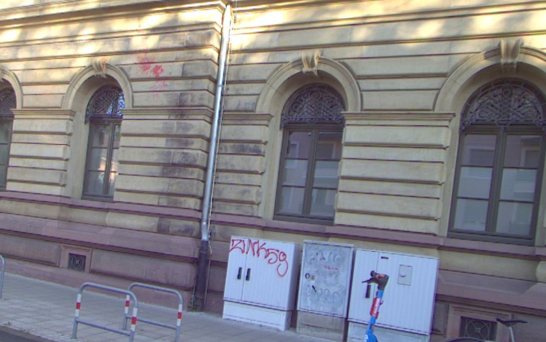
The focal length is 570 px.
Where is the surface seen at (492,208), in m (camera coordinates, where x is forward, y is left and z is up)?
(9.54, -3.36, -0.61)

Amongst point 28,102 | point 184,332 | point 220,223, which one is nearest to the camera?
point 184,332

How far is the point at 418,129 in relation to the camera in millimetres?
9505

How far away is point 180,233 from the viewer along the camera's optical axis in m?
10.3

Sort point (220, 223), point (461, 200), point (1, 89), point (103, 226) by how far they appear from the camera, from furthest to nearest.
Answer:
1. point (1, 89)
2. point (103, 226)
3. point (220, 223)
4. point (461, 200)

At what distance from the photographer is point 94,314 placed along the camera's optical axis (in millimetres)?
8285

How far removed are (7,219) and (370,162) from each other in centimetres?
790

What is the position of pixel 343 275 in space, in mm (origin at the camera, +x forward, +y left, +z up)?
(8960, -1068, -1563)

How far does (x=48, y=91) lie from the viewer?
12152 mm

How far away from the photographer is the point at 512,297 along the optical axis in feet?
27.8

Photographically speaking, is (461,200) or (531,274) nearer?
(531,274)

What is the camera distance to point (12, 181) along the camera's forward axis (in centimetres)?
1220

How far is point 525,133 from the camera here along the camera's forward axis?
952 centimetres

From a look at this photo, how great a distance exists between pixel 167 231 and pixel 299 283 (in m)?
2.64

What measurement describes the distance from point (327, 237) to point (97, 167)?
5.66m

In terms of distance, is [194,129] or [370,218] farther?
[194,129]

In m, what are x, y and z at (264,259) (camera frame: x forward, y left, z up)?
(9.43, 0.15, -1.41)

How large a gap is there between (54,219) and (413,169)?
7.18m

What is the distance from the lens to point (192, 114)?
10.7m

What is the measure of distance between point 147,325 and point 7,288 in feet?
11.5

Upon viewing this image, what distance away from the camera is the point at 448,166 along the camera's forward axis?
9.62 meters

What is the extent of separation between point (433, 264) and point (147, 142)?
5.62 meters

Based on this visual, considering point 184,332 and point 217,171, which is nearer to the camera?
point 184,332
